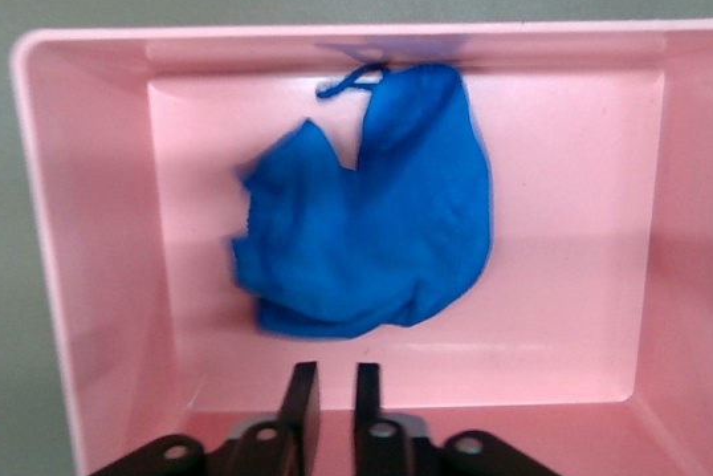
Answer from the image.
How far must the jaws travel forward to reach the level of the pink bin at (x=615, y=342)?
About 0.161 m
Is the pink bin at (x=615, y=342) sitting left or right of the fingertips?
Right
